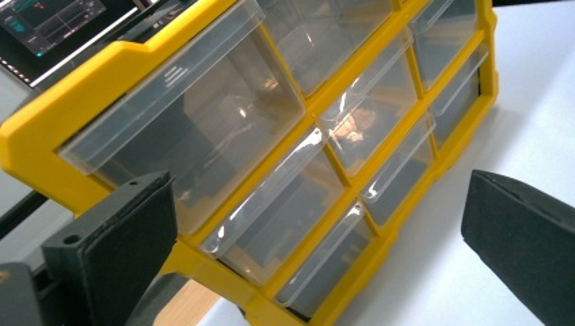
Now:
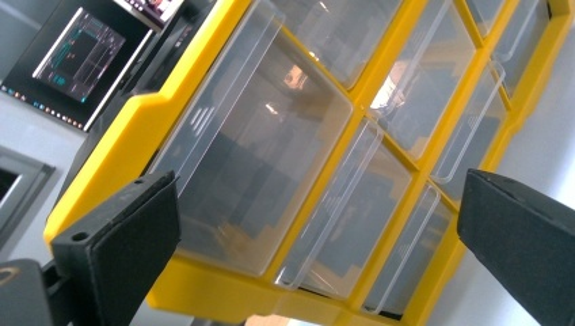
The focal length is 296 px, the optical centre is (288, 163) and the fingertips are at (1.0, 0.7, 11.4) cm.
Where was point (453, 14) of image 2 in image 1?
[404, 65]
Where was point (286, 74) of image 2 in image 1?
[260, 77]
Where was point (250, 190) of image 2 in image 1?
[197, 166]
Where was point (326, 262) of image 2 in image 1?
[250, 253]
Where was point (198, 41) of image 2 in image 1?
[189, 12]
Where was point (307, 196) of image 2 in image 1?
[246, 178]
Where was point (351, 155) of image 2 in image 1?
[295, 153]
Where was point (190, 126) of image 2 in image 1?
[163, 77]
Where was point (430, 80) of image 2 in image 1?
[378, 116]
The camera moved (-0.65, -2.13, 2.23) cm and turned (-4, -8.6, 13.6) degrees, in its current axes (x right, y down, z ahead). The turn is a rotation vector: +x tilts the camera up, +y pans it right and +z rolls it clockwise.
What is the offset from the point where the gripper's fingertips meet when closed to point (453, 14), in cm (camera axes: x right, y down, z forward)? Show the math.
Same point in image 1: (404, 65)
Lens distortion: small
Corrected for the turn = (404, 65) rotated by (4, 8.6, -13.6) degrees = (430, 1)
Parallax in x = 430 - 453 = -23 px
Pixels from centre = 430 - 288 = 142 px
Depth = (focal length * move right - pixels from centre * move ahead) / parallax = (296 * (-0.65) - 142 * 2.23) / (-23) = (-192.4 - 316.66) / (-23) = -509.06 / (-23) = 22.1 cm
Right of the camera ≈ 12.5 cm
Down from the camera ≈ -11.3 cm
Offset = (right, down, depth) - fingertips = (12.5, -11.3, 22.1) - (1.0, 0.7, 11.4) = (11.5, -12.0, 10.7) cm
If I closed now, would that point be between the fingertips? no
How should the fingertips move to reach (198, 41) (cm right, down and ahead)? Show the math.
Same point in image 1: (189, 12)
Lens distortion: small
Corrected for the turn = (189, 12) rotated by (4, 8.6, -13.6) degrees = (199, 15)
Parallax in y = 15 - 41 = -26 px
Pixels from centre = 15 - 163 = -148 px
Depth = (focal length * move down - pixels from centre * move ahead) / parallax = (296 * (-2.13) - (-148) * 2.23) / (-26) = (-630.48 - (-330.04)) / (-26) = -300.44 / (-26) = 11.6 cm
Right of the camera = (x - centre x) * depth / focal length = (198 - 288) * 11.6 / 296 = -3.5 cm
Down from the camera = (y - centre y) * depth / focal length = (41 - 163) * 11.6 / 296 = -4.8 cm
Offset = (right, down, depth) - fingertips = (-3.5, -4.8, 11.6) - (1.0, 0.7, 11.4) = (-4.5, -5.5, 0.2) cm
If I closed now, would that point be between the fingertips? no
